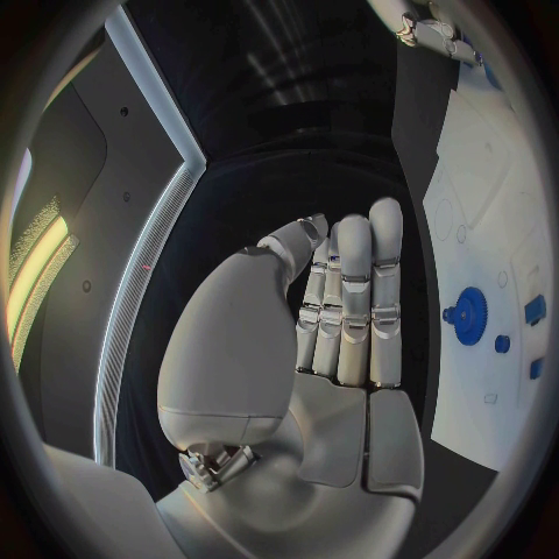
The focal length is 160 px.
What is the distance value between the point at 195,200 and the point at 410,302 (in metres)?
1.548

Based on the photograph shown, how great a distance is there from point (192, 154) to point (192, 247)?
1.040 m

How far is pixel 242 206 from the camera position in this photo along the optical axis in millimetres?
851

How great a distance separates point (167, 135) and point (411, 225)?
1.961 meters

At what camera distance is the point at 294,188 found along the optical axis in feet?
2.429

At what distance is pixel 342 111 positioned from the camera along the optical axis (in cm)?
72.9

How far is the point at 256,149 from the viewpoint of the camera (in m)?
1.068

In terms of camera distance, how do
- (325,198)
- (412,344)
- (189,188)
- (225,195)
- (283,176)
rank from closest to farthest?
(412,344) < (325,198) < (283,176) < (225,195) < (189,188)

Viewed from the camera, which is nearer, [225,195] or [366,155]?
[366,155]

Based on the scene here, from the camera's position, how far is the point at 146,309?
962mm

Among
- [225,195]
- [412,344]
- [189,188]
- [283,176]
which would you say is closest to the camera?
[412,344]

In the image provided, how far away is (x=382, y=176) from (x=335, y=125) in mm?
510

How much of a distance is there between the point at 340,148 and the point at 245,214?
61.9 cm

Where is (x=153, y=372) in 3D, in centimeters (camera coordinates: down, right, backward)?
(47.4, -82.6, -73.8)

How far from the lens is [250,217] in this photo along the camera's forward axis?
2.586 feet

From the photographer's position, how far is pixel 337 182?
64.9 centimetres

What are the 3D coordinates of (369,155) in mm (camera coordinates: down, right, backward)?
(-515, 455, -637)

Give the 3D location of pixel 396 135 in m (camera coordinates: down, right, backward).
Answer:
(-0.422, 0.419, -0.386)

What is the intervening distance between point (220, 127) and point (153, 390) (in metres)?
1.775

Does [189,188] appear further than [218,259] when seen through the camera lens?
Yes

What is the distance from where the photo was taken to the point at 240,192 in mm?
915

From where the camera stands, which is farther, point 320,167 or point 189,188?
point 189,188

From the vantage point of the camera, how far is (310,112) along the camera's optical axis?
0.827m
